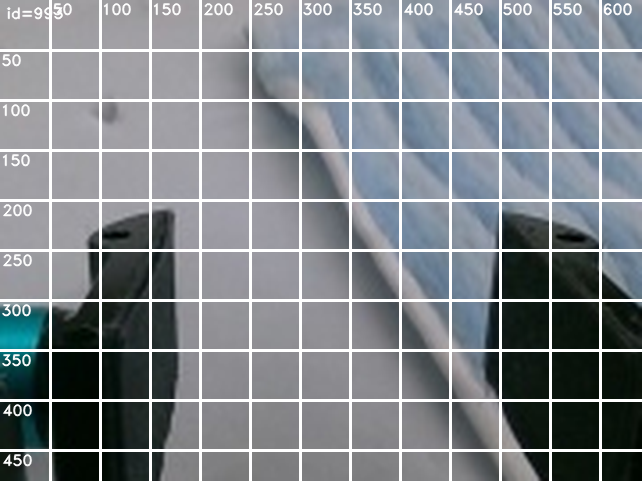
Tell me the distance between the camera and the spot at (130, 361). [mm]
approximately 73 mm
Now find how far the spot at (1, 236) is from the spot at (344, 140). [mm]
approximately 71 mm
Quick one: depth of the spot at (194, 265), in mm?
approximately 137 mm
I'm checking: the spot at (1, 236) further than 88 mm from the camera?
yes
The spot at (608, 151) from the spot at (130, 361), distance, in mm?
approximately 139 mm
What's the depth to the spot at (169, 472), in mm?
approximately 115 mm
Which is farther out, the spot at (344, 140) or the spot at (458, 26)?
the spot at (458, 26)
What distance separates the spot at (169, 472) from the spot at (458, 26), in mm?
approximately 131 mm
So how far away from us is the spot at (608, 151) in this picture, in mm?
approximately 180 mm
